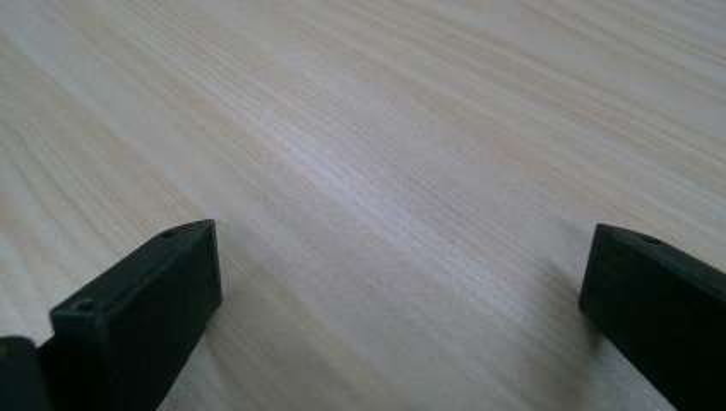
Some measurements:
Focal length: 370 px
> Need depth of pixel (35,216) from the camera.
10.9cm.
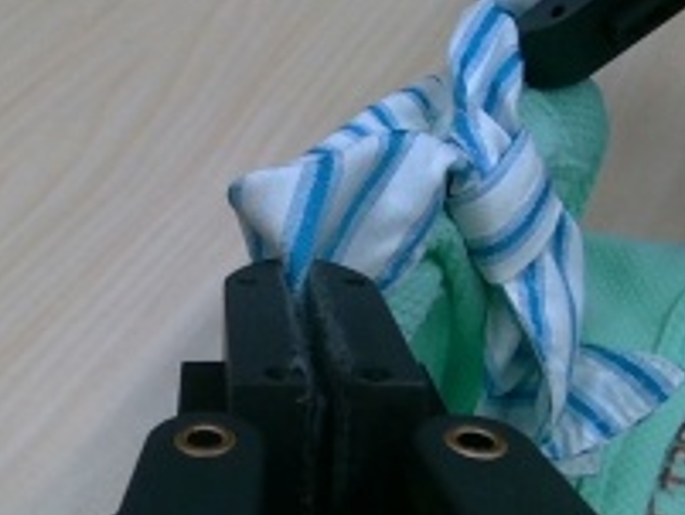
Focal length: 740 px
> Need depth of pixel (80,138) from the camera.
28.1cm.
